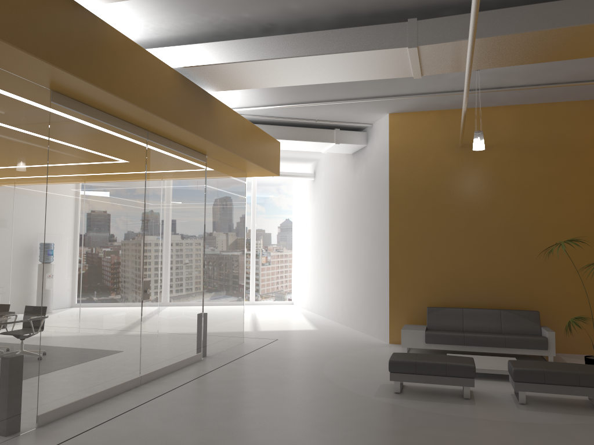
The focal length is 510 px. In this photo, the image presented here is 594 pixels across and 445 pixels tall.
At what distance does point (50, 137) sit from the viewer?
5099mm

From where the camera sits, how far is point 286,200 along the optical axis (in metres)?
17.9

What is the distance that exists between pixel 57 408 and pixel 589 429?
5.25 meters

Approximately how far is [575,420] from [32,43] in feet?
20.5

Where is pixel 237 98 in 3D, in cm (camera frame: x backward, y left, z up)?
(-929, 107, 225)

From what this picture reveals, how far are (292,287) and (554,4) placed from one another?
13494mm

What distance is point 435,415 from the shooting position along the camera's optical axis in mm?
5422

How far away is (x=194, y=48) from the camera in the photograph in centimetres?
652

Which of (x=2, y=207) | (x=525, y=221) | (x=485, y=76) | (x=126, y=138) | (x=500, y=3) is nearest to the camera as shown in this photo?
(x=2, y=207)

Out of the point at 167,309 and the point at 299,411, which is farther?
the point at 167,309

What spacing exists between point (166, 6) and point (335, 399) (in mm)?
4933

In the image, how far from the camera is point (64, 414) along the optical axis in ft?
17.2

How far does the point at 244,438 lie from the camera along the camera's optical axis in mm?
4659

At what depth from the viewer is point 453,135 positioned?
9.80 m

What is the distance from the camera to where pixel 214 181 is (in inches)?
341

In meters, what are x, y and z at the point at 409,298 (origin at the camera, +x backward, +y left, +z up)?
(-9.83, -2.16, -1.45)

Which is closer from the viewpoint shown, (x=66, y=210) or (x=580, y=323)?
(x=66, y=210)

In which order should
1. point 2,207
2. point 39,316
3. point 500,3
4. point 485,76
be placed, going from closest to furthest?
1. point 2,207
2. point 39,316
3. point 500,3
4. point 485,76

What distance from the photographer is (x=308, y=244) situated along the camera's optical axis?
1587 cm

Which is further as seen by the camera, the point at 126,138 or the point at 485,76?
the point at 485,76

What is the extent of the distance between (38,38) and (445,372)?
543 cm

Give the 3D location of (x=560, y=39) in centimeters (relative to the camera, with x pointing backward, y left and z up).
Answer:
(-562, -287, 200)

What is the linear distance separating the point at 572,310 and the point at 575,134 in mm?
3124
